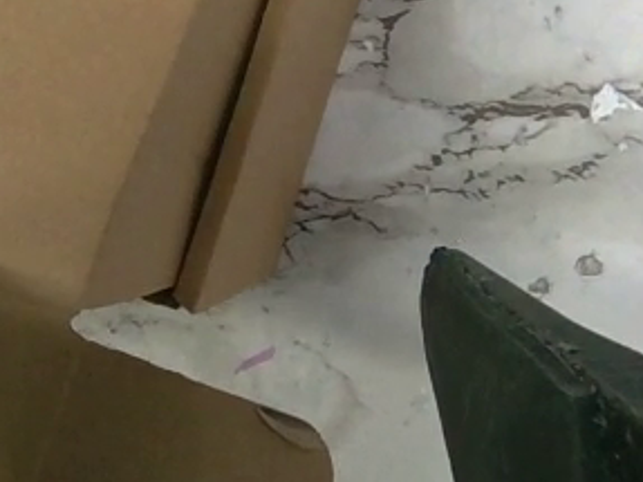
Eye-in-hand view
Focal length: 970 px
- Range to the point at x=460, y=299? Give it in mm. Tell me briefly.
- The camera is separated from the point at x=460, y=299 by 130 mm.
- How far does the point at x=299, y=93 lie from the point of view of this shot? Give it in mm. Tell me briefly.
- From the viewpoint of this photo, the point at x=299, y=93 is 206 mm away.
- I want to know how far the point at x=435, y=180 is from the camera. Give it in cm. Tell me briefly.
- In camera coordinates, the point at x=435, y=180 has a depth of 23.9 cm.
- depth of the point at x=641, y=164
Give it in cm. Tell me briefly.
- The point at x=641, y=164 is at a depth of 22.9 cm.
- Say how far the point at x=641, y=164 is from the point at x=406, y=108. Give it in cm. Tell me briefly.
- Measured point to point, the point at x=641, y=164 and the point at x=406, y=108 are 5.4 cm apart.
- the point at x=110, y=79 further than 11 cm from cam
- Yes.
